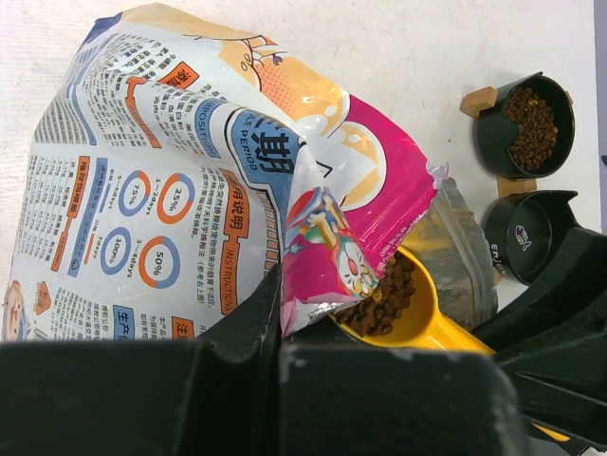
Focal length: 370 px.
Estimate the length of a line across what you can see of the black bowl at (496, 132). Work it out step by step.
True span ≈ 13.4 cm
Opposite edges: (477, 133), (574, 119)
Apparent span = √((574 - 477)² + (133 - 119)²) = 98 px
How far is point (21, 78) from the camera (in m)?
0.331
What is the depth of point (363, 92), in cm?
44.4
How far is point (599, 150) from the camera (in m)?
0.589
